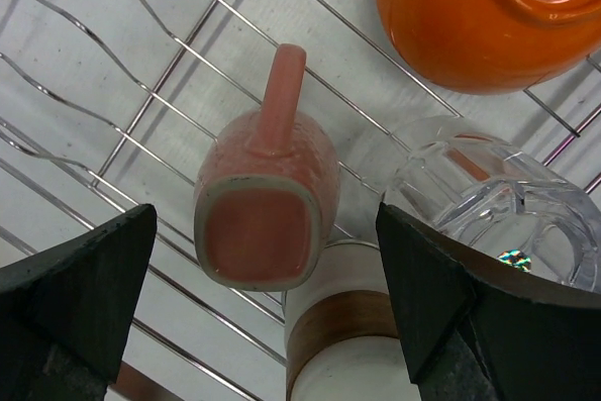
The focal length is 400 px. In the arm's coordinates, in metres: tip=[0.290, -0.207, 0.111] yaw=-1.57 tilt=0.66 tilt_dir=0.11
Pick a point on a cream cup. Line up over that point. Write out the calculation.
Cream cup: pixel (343, 341)
Going straight down, the gripper lands at: (262, 226)
Offset right in the picture ≈ 0.032 m
Offset up in the picture ≈ -0.044 m
Picture right, in the arm's axes = (cos(yaw), sin(yaw)) = (cos(-1.57), sin(-1.57)) = (0.001, -1.000)
Picture up, in the arm's axes = (-sin(yaw), cos(yaw)) = (1.000, 0.001)
Move = offset right × picture right + offset up × picture up = 0.032 × (0.001, -1.000) + (-0.044) × (1.000, 0.001) = (-0.044, -0.032) m
Target = tip + move = (0.290, -0.207) + (-0.044, -0.032) = (0.246, -0.239) m
Distance to move = √((-0.044)² + (-0.032)²) = 0.054 m
Lined up to begin with (within 0.02 m)? 0.054 ≥ 0.02, so no
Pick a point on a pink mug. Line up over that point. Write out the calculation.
Pink mug: pixel (263, 204)
Going straight down, the gripper lands at: (262, 226)
Offset right in the picture ≈ 0.002 m
Offset up in the picture ≈ 0.014 m
Picture right, in the arm's axes = (cos(yaw), sin(yaw)) = (cos(-1.57), sin(-1.57)) = (0.001, -1.000)
Picture up, in the arm's axes = (-sin(yaw), cos(yaw)) = (1.000, 0.001)
Move = offset right × picture right + offset up × picture up = 0.002 × (0.001, -1.000) + 0.014 × (1.000, 0.001) = (0.014, -0.002) m
Target = tip + move = (0.290, -0.207) + (0.014, -0.002) = (0.304, -0.209) m
Distance to move = √(0.014² + (-0.002)²) = 0.014 m
Lined up to begin with (within 0.02 m)? 0.014 < 0.02, so yes
